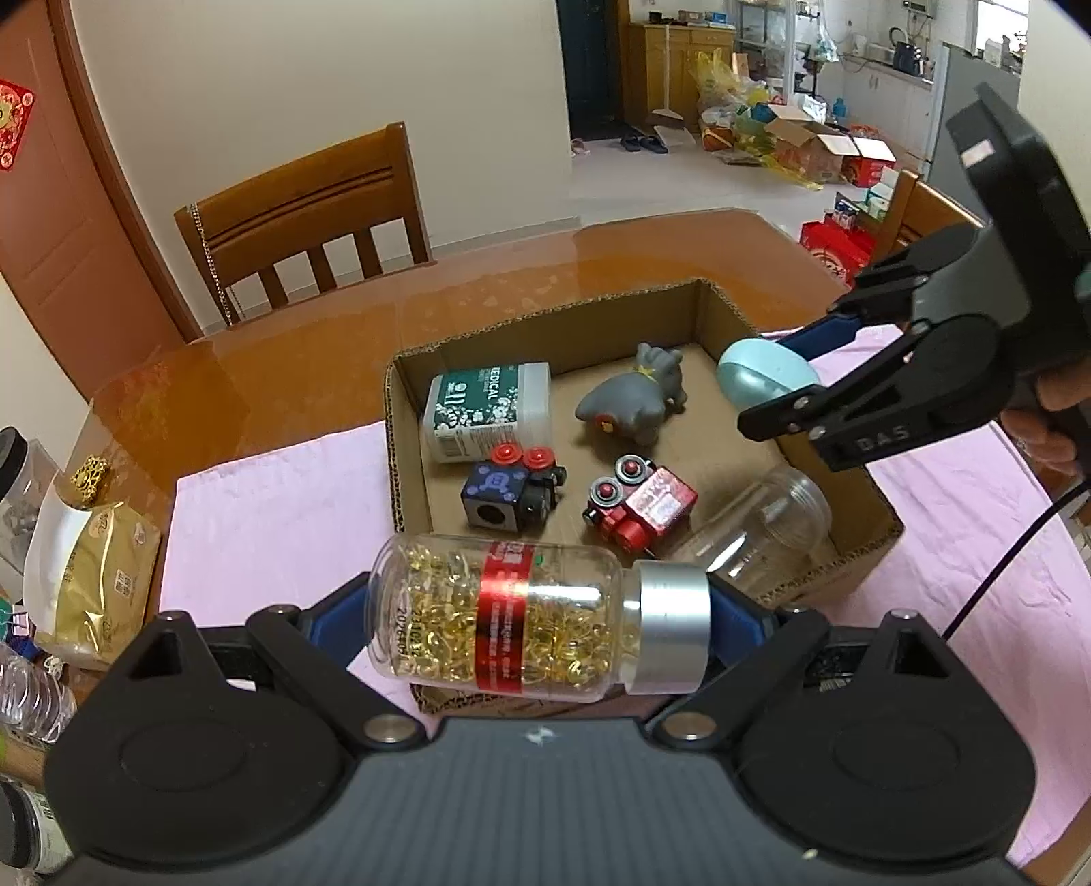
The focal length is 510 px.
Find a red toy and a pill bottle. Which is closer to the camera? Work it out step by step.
Red toy: pixel (634, 506), depth ≈ 27.5 cm
Pill bottle: pixel (554, 623), depth ≈ 11.7 cm
Comparison: 11.7 < 27.5
Closer: pill bottle
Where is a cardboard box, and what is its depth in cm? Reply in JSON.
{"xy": [588, 339], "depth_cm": 37.9}
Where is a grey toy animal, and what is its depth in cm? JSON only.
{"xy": [631, 404], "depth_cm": 31.0}
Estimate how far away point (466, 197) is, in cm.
186.7
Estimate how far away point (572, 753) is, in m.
0.056
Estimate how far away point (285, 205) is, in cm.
64.0
